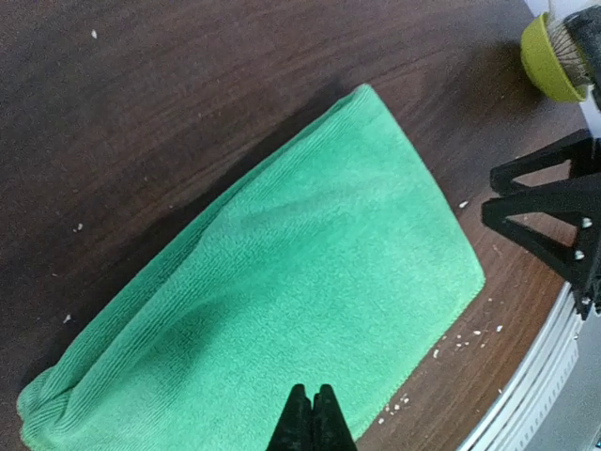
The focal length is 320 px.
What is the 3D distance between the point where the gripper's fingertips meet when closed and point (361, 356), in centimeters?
8.0

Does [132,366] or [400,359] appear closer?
[132,366]

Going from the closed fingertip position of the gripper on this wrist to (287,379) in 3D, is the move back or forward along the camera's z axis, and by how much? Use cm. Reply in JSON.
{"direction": "forward", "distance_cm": 5.8}

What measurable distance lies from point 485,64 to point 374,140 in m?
0.192

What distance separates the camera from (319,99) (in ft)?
0.585

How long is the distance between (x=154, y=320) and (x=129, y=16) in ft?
0.568

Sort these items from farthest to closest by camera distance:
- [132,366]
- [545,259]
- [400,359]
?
[400,359] → [545,259] → [132,366]

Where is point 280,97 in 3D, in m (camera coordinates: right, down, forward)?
(-0.016, -0.079, 0.170)

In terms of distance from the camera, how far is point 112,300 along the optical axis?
127 mm

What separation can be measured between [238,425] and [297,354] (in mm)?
50

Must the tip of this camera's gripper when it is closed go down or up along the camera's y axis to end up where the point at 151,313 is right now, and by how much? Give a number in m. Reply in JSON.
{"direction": "up", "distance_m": 0.021}

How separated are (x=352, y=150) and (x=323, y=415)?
0.416 feet

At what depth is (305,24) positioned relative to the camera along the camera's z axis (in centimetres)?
17.7

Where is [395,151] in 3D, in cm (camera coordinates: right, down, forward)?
(4.9, -4.7, 17.0)

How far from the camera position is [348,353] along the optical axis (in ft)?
0.538

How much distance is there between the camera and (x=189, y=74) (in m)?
0.152

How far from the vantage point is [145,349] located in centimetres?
11.6

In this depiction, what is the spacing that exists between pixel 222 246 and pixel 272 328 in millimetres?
50

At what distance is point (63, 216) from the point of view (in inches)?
5.02

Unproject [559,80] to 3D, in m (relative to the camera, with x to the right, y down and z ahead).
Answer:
(0.260, -0.160, 0.230)

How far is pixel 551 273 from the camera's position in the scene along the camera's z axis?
0.889 feet

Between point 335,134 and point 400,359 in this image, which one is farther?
point 400,359

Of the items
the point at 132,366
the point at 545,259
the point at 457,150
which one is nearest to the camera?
the point at 132,366

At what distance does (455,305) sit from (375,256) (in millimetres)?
75

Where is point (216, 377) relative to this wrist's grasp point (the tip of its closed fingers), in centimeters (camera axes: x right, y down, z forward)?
(-4.5, 1.5, 4.3)

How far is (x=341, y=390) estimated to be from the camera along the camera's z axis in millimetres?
162

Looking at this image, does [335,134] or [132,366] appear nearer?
[132,366]
